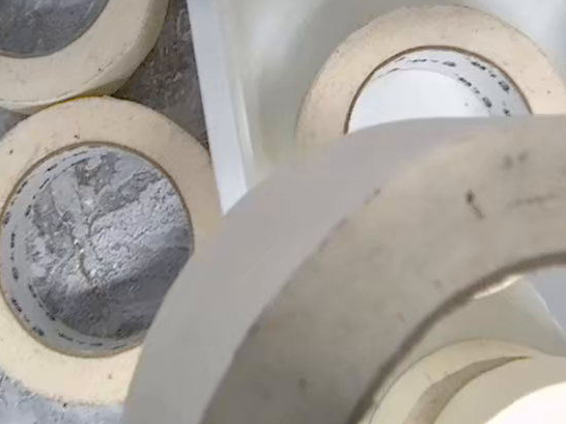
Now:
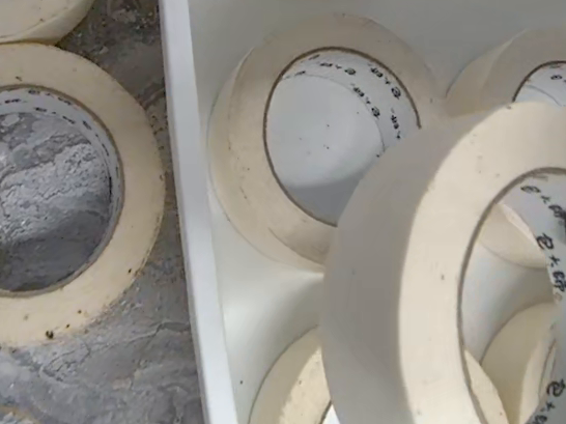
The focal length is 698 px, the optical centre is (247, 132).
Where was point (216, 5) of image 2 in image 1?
[292, 7]
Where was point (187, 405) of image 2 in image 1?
out of view
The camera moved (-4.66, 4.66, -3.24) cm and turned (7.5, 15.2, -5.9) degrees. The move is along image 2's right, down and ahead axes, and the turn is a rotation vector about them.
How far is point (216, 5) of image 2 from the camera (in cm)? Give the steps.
In image 1: (292, 7)
Lens distortion: small, but non-square pixels can throw off triangulation
Depth ≈ 35.8 cm
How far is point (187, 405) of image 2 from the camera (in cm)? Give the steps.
In image 1: out of view, so can't triangulate
Depth ≈ 31.1 cm
